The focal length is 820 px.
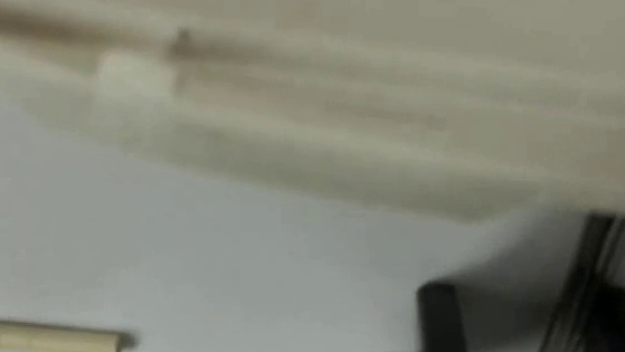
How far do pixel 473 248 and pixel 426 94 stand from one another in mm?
83

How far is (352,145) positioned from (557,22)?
30 mm

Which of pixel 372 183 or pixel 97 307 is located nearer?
pixel 372 183

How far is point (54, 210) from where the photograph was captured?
0.160m

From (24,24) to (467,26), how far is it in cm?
4.4

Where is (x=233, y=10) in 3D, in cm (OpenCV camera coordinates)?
(-0.8, -1.6, 8.6)

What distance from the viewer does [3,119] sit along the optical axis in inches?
5.96

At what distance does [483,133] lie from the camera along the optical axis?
8.0 centimetres

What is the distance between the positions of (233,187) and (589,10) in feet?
0.264

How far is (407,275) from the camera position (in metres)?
0.163

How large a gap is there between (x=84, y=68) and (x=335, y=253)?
0.293ft

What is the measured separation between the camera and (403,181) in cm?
8.0

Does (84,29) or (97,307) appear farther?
(97,307)

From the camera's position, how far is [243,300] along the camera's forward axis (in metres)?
0.169

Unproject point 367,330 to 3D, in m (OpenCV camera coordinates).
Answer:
(0.012, 0.033, 0.171)

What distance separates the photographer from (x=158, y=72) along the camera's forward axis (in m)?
0.078

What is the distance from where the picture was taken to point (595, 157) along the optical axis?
0.080m

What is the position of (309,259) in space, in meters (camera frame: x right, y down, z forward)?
(-0.001, 0.017, 0.163)

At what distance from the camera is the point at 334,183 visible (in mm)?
81

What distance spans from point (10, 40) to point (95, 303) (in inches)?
3.93

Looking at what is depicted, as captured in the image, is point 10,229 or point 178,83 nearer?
point 178,83
